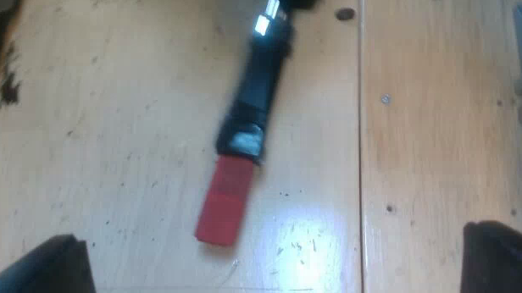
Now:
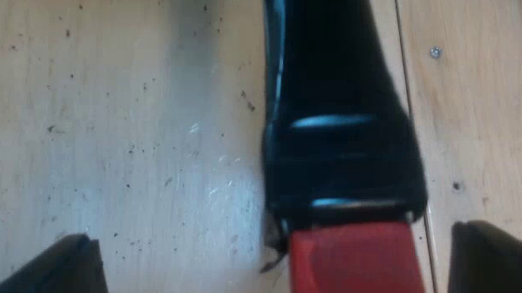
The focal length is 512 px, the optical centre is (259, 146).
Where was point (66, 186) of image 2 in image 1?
[75, 180]
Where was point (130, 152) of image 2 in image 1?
[128, 157]
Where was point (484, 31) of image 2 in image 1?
[429, 86]
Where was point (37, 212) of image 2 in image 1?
[49, 198]
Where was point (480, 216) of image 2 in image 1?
[406, 235]
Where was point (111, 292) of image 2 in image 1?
[97, 268]
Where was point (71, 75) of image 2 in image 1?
[92, 93]
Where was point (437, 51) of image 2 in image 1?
[387, 98]
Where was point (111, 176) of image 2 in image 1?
[111, 175]
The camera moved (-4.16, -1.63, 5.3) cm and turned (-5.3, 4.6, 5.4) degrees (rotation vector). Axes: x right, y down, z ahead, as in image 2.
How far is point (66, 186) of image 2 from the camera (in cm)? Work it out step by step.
Match in image 1: (75, 180)
Lens distortion: small
Corrected for the turn = (75, 180) rotated by (5.3, -4.6, -5.4) degrees = (30, 153)
Parallax in x = 30 − 66 = -36 px
Pixels from centre = 30 − 259 = -229 px
Depth = (focal length × move right − pixels from centre × move ahead) ÷ parallax = (512 × (-4.16) − (-229) × 5.3) ÷ (-36) = (-2129.92 − (-1213.7)) ÷ (-36) = -916.22 ÷ (-36) = 25.5 cm
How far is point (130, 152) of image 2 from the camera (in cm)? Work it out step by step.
Match in image 1: (128, 157)
Lens distortion: small
Corrected for the turn = (128, 157) rotated by (5.3, -4.6, -5.4) degrees = (82, 124)
Parallax in x = 82 − 130 = -48 px
Pixels from centre = 82 − 259 = -177 px
Depth = (focal length × move right − pixels from centre × move ahead) ÷ parallax = (512 × (-4.16) − (-177) × 5.3) ÷ (-48) = (-2129.92 − (-938.1)) ÷ (-48) = -1191.82 ÷ (-48) = 24.8 cm
